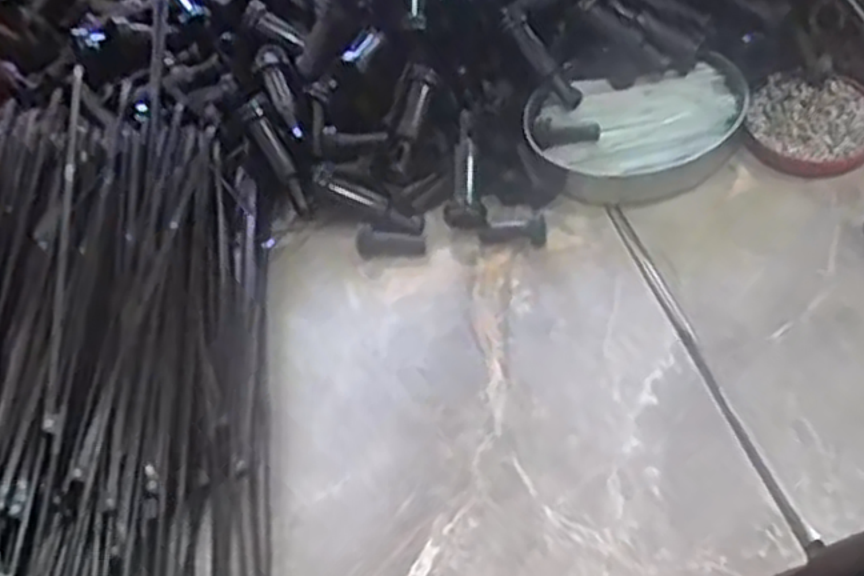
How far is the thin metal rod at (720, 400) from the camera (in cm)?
47.1
